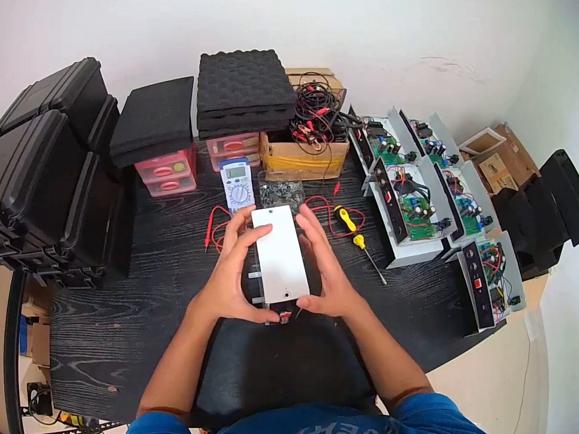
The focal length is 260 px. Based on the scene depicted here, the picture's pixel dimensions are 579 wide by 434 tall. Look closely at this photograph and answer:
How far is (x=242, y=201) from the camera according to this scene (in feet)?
1.945

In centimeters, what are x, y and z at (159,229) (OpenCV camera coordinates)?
(-31.5, 3.0, 58.8)

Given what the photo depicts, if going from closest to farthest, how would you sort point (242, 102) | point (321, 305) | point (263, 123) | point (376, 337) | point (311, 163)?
point (321, 305)
point (376, 337)
point (242, 102)
point (263, 123)
point (311, 163)

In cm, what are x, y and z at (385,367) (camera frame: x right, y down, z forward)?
(17.3, 25.5, 37.8)

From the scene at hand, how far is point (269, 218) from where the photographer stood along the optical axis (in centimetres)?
39.1

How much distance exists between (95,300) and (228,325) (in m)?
0.328

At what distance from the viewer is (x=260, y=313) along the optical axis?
33.8 cm

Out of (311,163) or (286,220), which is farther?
(311,163)

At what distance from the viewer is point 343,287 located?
0.382 metres

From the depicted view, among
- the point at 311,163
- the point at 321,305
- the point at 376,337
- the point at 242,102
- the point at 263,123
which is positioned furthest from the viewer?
the point at 311,163

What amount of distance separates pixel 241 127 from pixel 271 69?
0.160 m

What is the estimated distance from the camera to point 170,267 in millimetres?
544

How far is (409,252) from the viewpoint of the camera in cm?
52.7

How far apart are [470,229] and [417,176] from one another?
0.671ft

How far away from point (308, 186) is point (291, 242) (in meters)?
0.348

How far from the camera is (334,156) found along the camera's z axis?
2.049ft

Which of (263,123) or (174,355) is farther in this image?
(263,123)

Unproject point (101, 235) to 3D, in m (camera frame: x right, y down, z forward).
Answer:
(-0.363, 0.036, 0.417)

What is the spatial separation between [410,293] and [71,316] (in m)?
0.817

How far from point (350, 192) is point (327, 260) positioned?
13.83 inches

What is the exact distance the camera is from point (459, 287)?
56.5 cm

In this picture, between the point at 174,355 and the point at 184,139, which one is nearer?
the point at 174,355

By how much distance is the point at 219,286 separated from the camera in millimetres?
358
